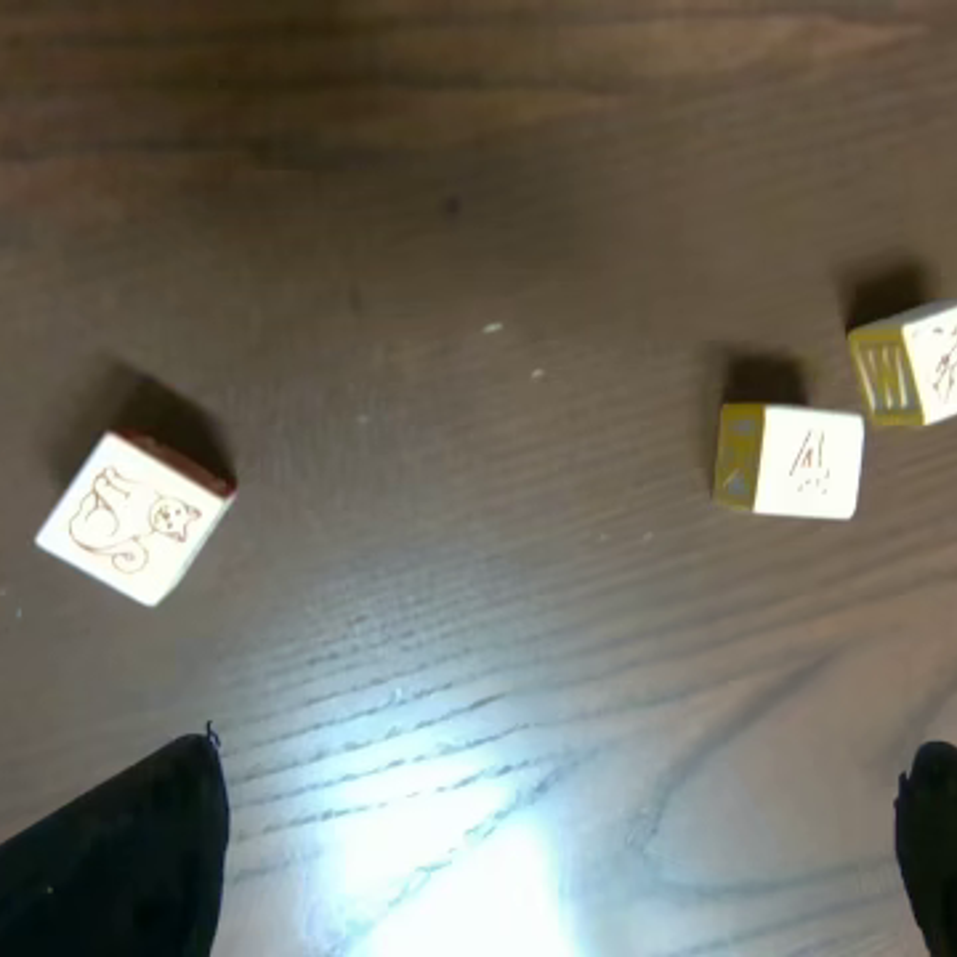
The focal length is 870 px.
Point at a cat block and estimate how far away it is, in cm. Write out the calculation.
Pixel: (926, 354)
Edges: (915, 309), (948, 416)
Size in pixels = √((948 - 915)² + (416 - 309)²) = 112 px
Real size ≈ 3.2 cm
Distance from the camera = focal length × real size / size in pixels = 870 × 3.2 / 112 = 24.9 cm
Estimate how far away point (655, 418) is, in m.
0.26
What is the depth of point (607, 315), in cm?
25.0
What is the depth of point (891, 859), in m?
0.29
